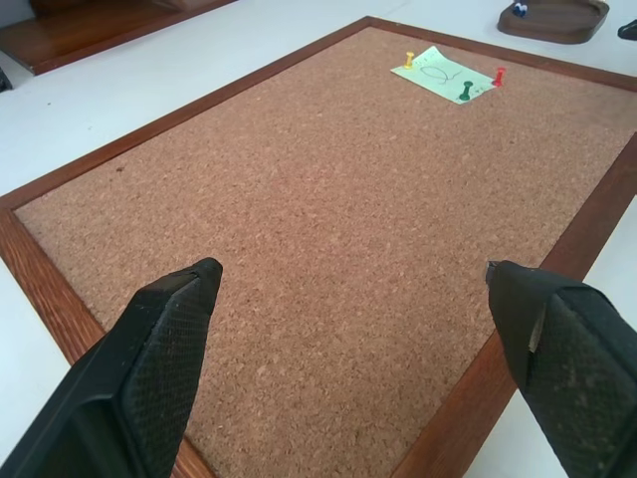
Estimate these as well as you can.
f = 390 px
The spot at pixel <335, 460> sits 14 centimetres from the camera.
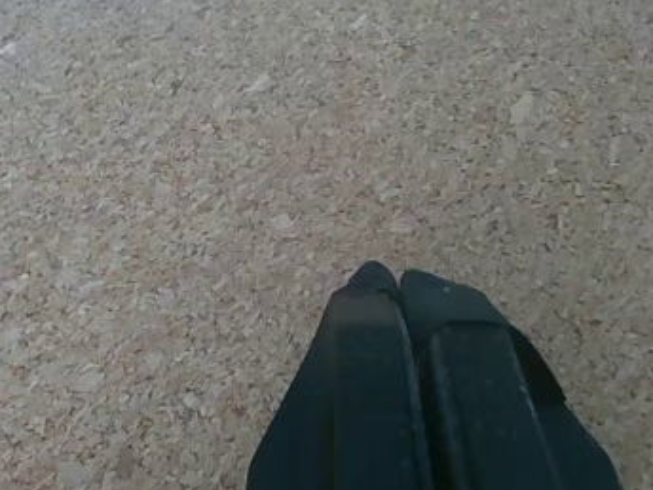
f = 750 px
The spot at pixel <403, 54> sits 14 centimetres from the camera.
